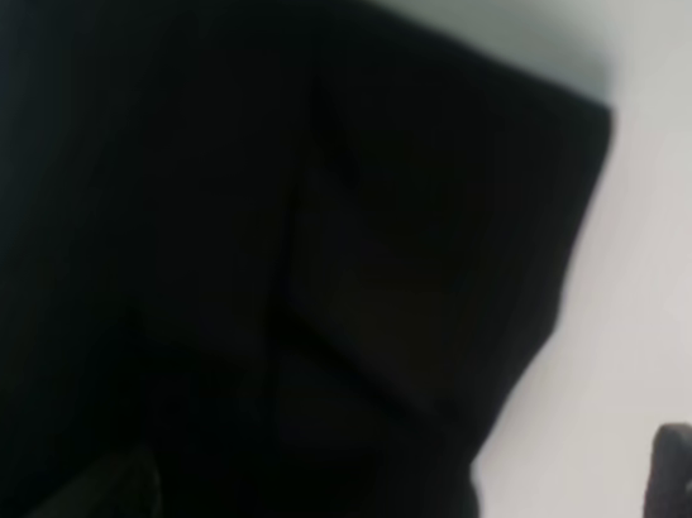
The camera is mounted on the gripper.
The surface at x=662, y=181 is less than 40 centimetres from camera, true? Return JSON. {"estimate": true}
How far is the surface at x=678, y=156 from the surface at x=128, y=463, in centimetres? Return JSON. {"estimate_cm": 19.9}
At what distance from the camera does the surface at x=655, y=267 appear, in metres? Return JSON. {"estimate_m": 0.243}
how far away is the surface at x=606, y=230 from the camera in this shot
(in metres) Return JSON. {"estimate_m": 0.242}
